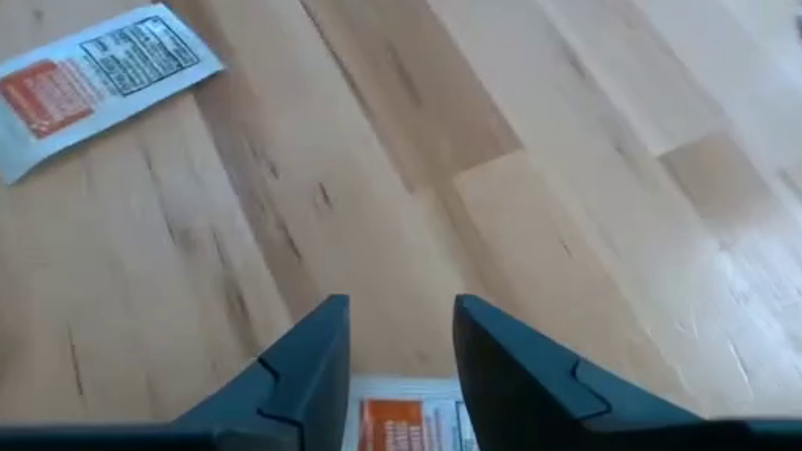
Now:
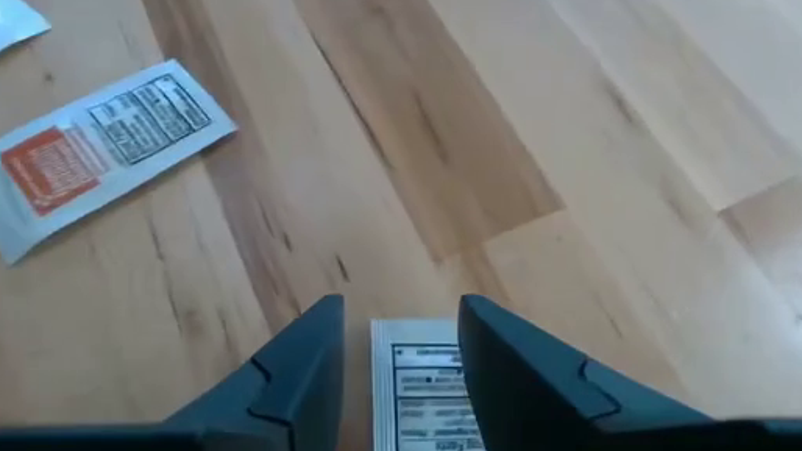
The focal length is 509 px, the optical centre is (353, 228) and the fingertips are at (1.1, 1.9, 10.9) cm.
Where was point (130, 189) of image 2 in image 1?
[123, 118]
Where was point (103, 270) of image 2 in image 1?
[100, 191]
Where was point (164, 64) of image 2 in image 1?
[152, 7]
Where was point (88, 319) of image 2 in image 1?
[88, 234]
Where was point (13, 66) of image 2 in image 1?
[2, 1]
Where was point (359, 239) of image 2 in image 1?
[341, 171]
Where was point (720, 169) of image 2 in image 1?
[659, 118]
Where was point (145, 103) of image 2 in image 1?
[136, 41]
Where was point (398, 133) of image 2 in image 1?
[374, 78]
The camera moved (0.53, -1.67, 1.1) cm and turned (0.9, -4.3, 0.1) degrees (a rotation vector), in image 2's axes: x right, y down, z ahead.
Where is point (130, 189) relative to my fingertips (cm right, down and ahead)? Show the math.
In image 1: (123, 118)
Lens distortion: small
Corrected for the turn = (123, 118) rotated by (-0.9, 4.3, -0.1) degrees = (168, 130)
Shift in y = 130 - 189 = -59 px
Pixels from centre = 130 - 228 = -98 px
Depth = (focal length * move down - pixels from centre * move ahead) / shift = (509 * (-1.67) - (-98) * 1.1) / (-59) = (-850.03 - (-107.8)) / (-59) = -742.23 / (-59) = 12.6 cm
Right of the camera = (x - centre x) * depth / focal length = (130 - 353) * 12.6 / 509 = -5.5 cm
Down from the camera = (y - centre y) * depth / focal length = (189 - 228) * 12.6 / 509 = -1.0 cm
Offset = (right, down, depth) - fingertips = (-5.5, -1.0, 12.6) - (1.1, 1.9, 10.9) = (-6.6, -2.9, 1.7) cm
Between the fingers? no
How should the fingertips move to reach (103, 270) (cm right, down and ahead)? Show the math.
In image 1: (100, 191)
Lens distortion: small
Corrected for the turn = (100, 191) rotated by (-0.9, 4.3, -0.1) degrees = (146, 201)
Shift in y = 201 - 270 = -69 px
Pixels from centre = 201 - 228 = -27 px
Depth = (focal length * move down - pixels from centre * move ahead) / shift = (509 * (-1.67) - (-27) * 1.1) / (-69) = (-850.03 - (-29.7)) / (-69) = -820.33 / (-69) = 11.9 cm
Right of the camera = (x - centre x) * depth / focal length = (103 - 353) * 11.9 / 509 = -5.8 cm
Down from the camera = (y - centre y) * depth / focal length = (270 - 228) * 11.9 / 509 = 1.0 cm
Offset = (right, down, depth) - fingertips = (-5.8, 1.0, 11.9) - (1.1, 1.9, 10.9) = (-6.9, -0.9, 1.0) cm
Between the fingers? no
